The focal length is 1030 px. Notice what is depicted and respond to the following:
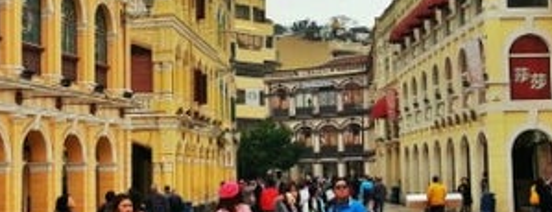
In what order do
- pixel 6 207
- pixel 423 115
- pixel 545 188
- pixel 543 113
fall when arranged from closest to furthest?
pixel 6 207 → pixel 545 188 → pixel 543 113 → pixel 423 115

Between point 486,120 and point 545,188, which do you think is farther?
point 486,120

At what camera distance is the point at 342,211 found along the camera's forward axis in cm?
1147

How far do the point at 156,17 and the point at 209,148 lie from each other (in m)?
11.0

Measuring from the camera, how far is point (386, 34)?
6113 cm

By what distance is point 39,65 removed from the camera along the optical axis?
23.7m

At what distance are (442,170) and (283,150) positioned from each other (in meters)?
31.4

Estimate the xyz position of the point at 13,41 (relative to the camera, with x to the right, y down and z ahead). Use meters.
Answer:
(-5.51, -1.36, 22.06)

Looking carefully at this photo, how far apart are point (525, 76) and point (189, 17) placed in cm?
1417

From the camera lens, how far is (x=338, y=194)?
1162cm

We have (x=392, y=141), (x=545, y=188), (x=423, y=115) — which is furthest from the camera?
(x=392, y=141)

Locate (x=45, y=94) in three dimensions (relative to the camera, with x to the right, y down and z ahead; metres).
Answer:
(-5.06, -0.24, 23.00)

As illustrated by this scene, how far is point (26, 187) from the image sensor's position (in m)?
25.7

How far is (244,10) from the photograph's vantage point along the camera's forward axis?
79.9 m

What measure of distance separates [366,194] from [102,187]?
9451 mm

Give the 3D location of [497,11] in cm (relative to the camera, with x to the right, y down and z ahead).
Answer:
(739, -314, 3402)

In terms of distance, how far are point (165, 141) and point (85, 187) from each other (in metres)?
11.4

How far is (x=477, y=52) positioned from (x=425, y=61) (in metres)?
12.1

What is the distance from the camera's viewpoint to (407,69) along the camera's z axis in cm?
5244

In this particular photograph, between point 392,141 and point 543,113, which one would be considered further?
point 392,141

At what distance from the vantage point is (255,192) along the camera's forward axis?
26.7 m

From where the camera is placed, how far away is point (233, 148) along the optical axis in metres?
56.1
